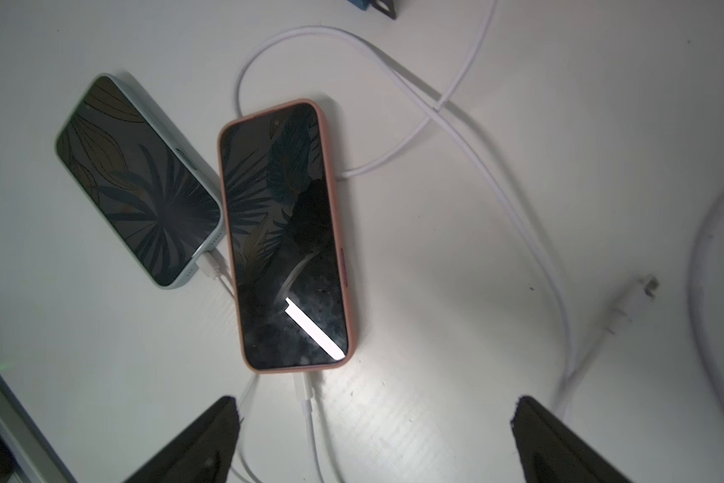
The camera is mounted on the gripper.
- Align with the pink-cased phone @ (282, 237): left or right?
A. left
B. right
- A.
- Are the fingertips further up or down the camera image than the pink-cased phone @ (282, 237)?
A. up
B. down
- B.
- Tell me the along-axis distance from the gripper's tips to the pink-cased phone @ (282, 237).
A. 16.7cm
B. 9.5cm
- B.
